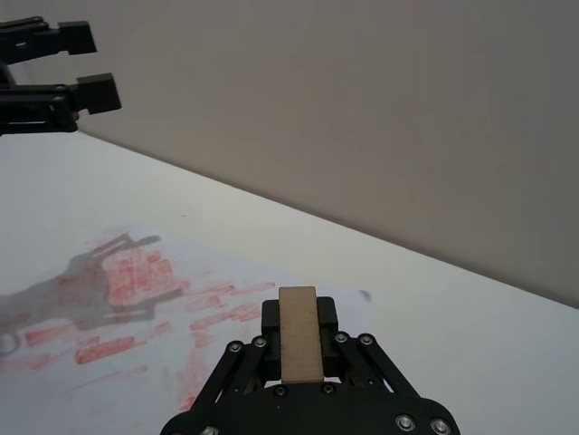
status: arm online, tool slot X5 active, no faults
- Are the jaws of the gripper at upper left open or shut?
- open
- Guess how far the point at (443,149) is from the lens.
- About 0.33 metres.
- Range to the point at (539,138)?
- About 0.28 metres.
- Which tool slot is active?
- X5
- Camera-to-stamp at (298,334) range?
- About 0.15 metres.
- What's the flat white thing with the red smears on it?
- a sheet of paper
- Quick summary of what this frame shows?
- A black gripper holds a light-brown wooden block over a white surface with red-marked paper, with a second black gripper at the upper left and a plain wall behind.
